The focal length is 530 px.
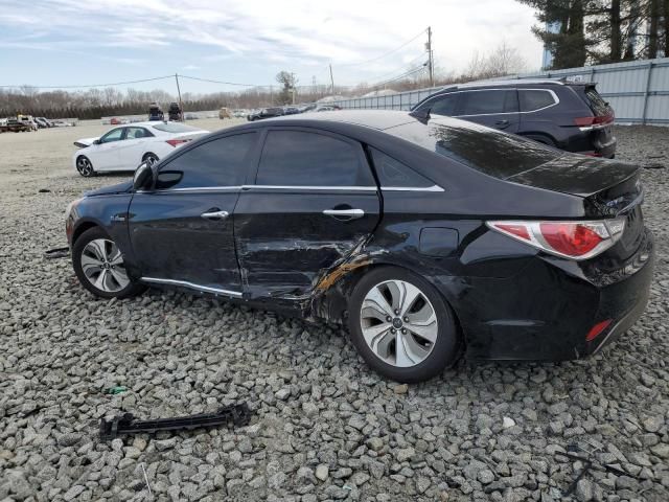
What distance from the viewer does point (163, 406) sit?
3.14m

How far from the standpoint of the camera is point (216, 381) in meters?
3.36

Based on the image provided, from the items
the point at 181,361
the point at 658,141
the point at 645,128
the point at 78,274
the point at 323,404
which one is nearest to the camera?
the point at 323,404

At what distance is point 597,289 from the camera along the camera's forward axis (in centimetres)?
258

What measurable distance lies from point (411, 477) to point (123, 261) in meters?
3.15

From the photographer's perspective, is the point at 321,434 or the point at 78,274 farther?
the point at 78,274

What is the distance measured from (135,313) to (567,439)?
342 cm

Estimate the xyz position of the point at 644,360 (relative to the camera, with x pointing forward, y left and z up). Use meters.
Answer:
(3.24, -1.90, -0.67)

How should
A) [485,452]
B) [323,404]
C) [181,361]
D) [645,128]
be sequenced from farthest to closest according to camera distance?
1. [645,128]
2. [181,361]
3. [323,404]
4. [485,452]

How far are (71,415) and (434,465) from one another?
209 centimetres

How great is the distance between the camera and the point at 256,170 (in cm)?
368

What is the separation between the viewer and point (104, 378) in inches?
138

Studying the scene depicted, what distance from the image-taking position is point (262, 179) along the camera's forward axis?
3.63 m

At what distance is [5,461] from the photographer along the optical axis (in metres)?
2.72

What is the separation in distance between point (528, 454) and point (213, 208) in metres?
2.53

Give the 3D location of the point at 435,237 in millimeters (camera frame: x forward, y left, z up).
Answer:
(2850, -543, 70)

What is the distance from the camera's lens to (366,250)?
308 cm

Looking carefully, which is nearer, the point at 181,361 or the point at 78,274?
the point at 181,361

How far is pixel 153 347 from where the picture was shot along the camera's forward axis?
3889mm

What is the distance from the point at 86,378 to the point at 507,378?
8.91 feet

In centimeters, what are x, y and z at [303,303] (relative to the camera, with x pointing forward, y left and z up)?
(347, 20, -35)

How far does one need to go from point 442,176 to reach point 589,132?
6263 millimetres

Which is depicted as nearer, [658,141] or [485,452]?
[485,452]
